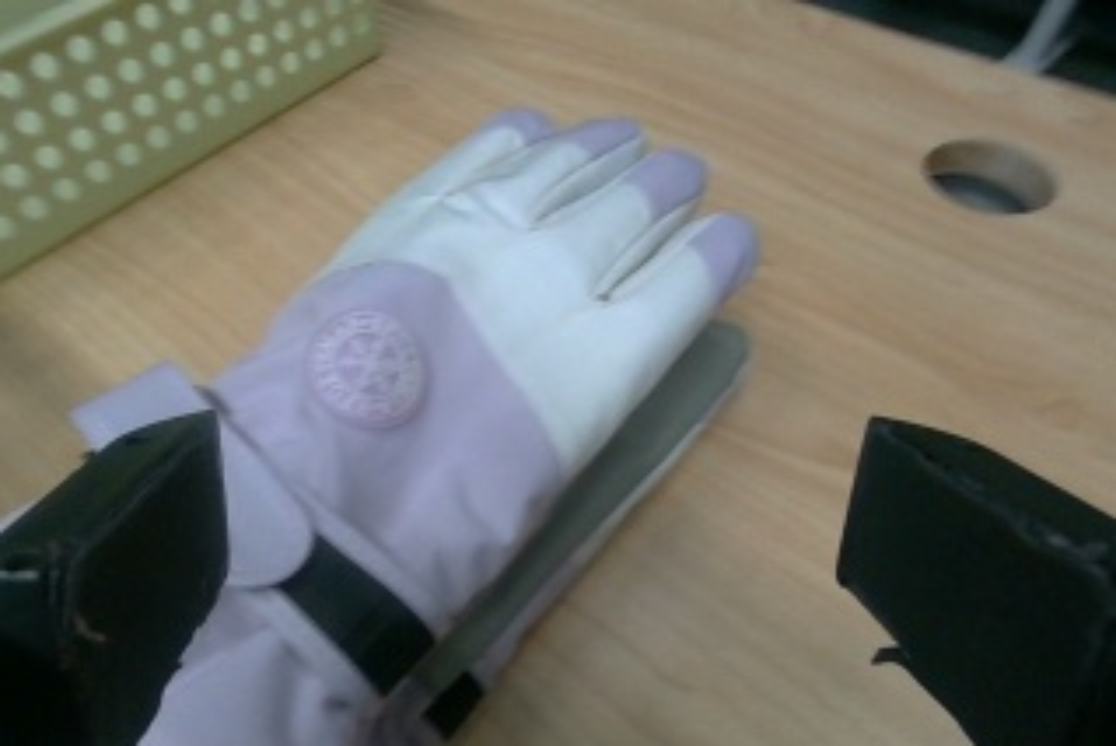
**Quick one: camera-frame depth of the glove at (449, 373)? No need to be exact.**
Roughly 18 centimeters

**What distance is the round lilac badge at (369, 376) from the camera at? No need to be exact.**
Roughly 18 centimeters

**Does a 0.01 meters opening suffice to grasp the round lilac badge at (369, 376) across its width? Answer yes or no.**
No

